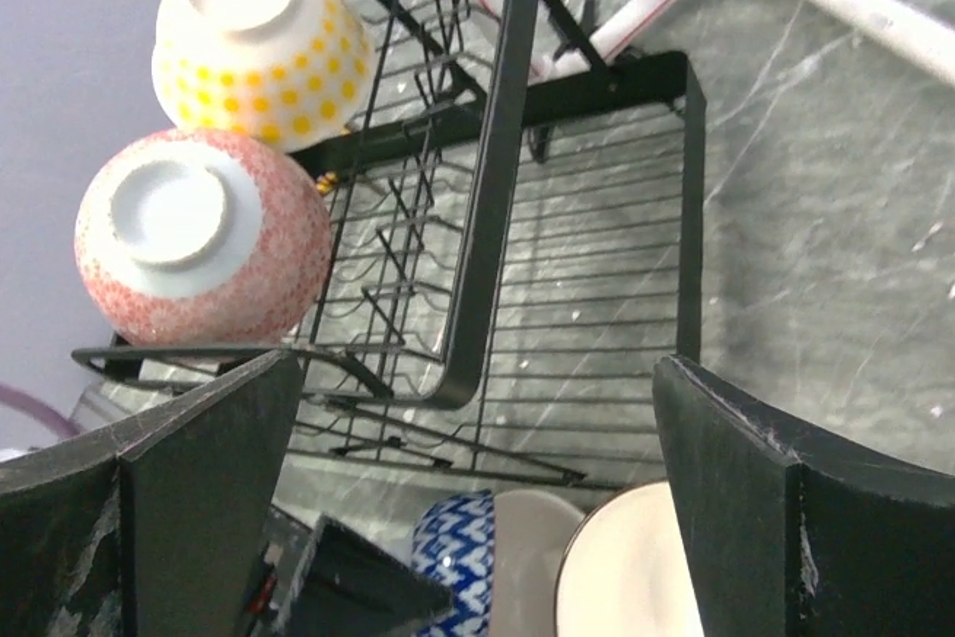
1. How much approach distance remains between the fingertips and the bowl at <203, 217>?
10.6 cm.
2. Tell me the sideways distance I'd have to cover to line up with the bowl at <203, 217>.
11.7 cm left, roughly.
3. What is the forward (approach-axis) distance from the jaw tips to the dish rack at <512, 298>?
Roughly 23.3 cm.
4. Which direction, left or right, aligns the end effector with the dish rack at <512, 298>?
Right for the dish rack at <512, 298>.
